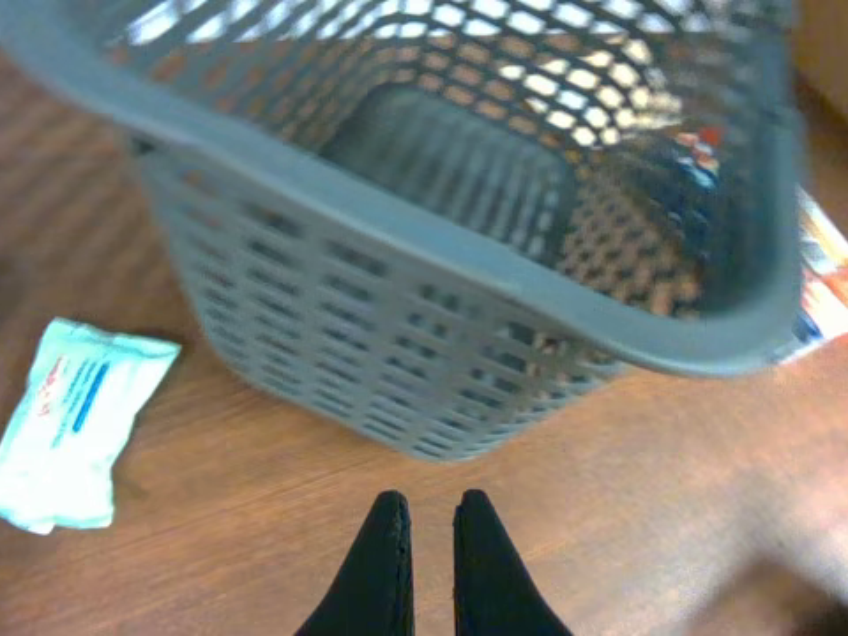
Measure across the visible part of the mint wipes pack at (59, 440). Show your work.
Actual span ≈ 12.7 cm
Opposite edges: (25, 528), (102, 332)
Span in the image = √((102 − 25)² + (528 − 332)²) = 211 px
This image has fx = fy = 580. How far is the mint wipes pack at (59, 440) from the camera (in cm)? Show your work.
Distance from the camera = focal length × actual span / span in the image = 580 × 12.7 / 211 = 34.9 cm
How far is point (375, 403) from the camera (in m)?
0.33
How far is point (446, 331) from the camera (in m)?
0.23
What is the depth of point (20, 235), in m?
0.43
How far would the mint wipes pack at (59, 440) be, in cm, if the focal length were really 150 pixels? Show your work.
Distance from the camera = focal length × actual span / span in the image = 150 × 12.7 / 211 = 9.0 cm
